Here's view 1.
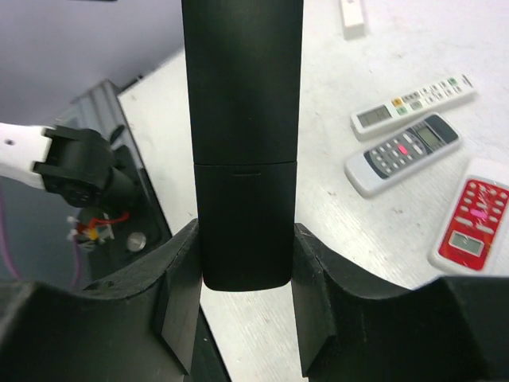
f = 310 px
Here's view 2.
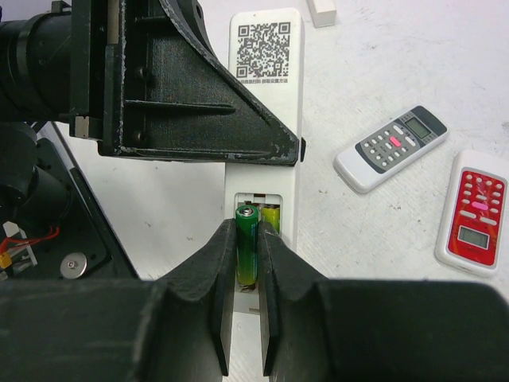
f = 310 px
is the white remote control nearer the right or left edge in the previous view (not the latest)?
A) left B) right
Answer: B)
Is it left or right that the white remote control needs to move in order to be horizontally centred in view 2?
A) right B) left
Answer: B)
